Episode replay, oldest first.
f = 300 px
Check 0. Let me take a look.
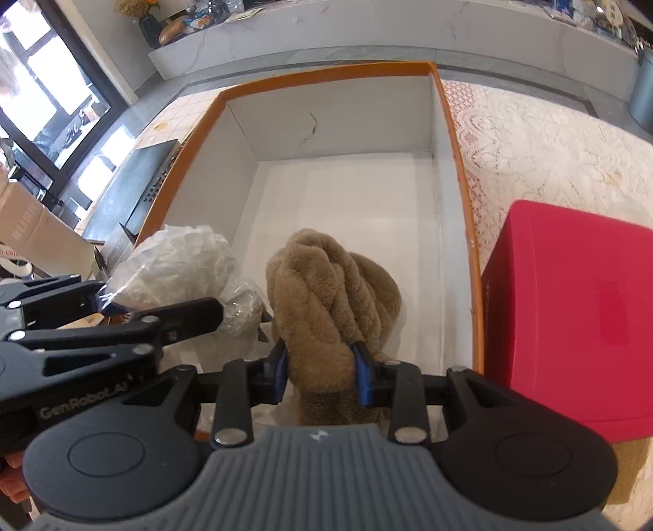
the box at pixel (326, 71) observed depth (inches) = 9.2
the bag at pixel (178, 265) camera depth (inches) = 5.7
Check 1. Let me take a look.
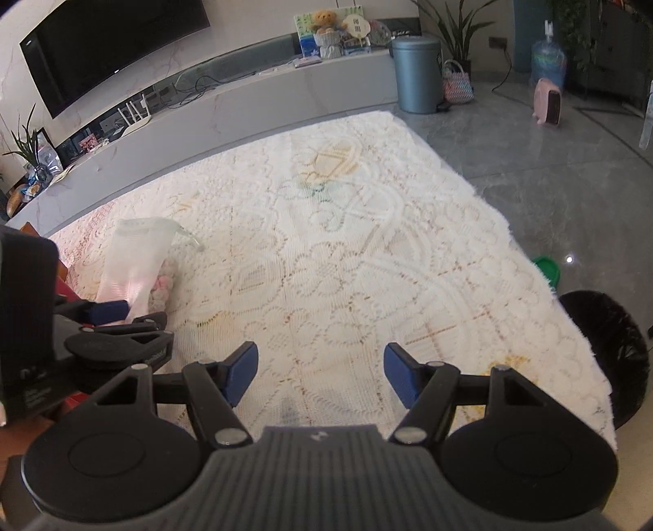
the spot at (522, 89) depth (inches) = 56.1
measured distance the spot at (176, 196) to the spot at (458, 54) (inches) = 67.4
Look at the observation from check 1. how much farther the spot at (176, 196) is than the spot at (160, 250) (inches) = 5.5
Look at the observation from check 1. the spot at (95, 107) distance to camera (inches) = 51.2
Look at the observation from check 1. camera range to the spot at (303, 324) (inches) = 9.2
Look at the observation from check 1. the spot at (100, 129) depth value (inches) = 56.1
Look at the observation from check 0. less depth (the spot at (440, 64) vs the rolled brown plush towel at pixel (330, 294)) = rolled brown plush towel at pixel (330, 294)
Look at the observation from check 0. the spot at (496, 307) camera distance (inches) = 5.6
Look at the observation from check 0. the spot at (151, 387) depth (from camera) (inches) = 3.0
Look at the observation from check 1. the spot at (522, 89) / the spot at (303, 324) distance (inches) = 87.4
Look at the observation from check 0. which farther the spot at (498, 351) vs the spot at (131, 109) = spot at (131, 109)
